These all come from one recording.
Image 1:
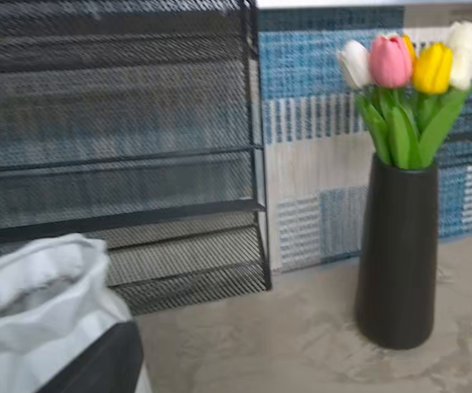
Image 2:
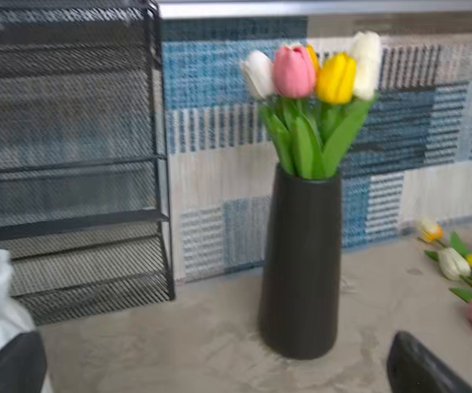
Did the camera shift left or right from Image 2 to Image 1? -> left
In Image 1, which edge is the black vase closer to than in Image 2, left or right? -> right
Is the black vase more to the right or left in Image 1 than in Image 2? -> right
